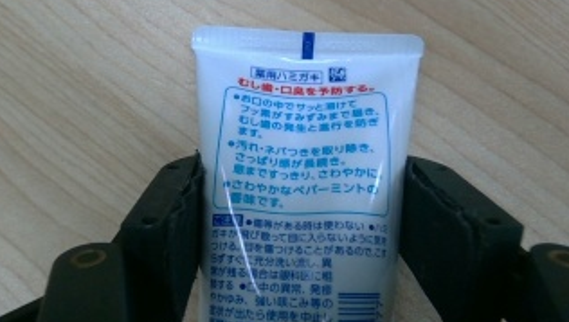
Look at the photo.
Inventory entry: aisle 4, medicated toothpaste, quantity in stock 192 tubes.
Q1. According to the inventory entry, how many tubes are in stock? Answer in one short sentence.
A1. There are 192 tubes in stock.

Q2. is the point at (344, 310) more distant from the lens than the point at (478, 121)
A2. no

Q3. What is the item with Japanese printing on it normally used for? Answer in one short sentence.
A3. It holds toothpaste for brushing teeth.

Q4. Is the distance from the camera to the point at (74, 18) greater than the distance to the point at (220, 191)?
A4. yes

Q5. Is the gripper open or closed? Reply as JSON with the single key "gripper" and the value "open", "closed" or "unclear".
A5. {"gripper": "open"}

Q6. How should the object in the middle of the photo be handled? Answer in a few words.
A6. Gently, without squeezing it hard.

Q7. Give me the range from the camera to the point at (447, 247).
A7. approximately 0.075 m

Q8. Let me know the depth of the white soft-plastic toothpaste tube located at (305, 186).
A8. approximately 0.084 m

